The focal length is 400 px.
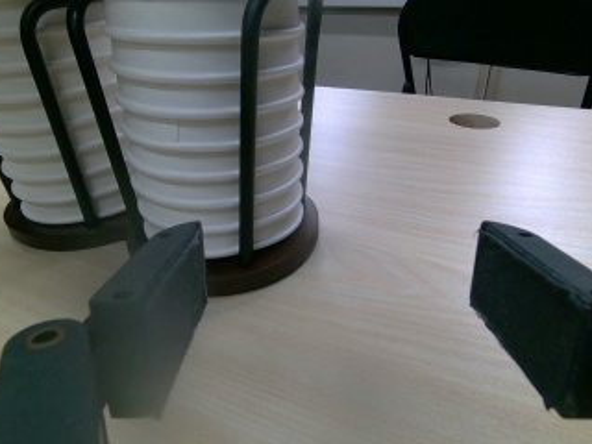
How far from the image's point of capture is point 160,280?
0.242 ft

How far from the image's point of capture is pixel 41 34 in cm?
18.4

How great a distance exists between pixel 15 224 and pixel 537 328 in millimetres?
269

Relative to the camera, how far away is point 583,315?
6.6 centimetres

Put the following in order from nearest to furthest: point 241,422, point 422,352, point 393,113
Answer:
point 241,422
point 422,352
point 393,113

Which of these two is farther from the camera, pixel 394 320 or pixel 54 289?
pixel 54 289

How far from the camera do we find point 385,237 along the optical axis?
0.233 m

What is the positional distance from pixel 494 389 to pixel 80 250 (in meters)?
0.220

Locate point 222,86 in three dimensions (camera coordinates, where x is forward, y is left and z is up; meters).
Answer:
(0.156, 0.028, 0.053)

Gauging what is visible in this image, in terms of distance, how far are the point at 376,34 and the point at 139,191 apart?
1504 millimetres

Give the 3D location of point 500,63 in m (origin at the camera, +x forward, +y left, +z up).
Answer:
(0.873, -0.452, 0.350)

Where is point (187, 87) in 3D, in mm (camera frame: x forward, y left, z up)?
(155, 41, 51)

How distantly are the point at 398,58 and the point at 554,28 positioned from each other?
0.768 metres

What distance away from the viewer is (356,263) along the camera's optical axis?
0.700 feet

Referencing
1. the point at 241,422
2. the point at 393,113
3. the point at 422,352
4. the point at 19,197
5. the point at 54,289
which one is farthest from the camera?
the point at 393,113

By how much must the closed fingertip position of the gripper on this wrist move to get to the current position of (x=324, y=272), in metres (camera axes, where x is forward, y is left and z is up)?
(0.095, -0.004, -0.020)

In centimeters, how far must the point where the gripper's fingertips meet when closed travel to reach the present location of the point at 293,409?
6.9

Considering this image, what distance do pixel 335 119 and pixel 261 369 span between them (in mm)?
315

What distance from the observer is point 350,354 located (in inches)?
6.40

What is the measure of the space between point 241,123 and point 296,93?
0.040 metres

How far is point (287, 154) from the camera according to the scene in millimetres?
192

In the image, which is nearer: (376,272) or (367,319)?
(367,319)

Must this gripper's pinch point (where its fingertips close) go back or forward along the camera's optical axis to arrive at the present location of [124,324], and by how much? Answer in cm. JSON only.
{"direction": "back", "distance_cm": 4.6}

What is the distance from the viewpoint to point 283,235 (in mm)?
207

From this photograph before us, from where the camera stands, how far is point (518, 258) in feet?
0.273

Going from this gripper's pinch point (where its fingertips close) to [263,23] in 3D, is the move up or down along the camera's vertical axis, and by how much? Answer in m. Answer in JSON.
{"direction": "up", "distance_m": 0.082}

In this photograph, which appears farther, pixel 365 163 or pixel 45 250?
pixel 365 163
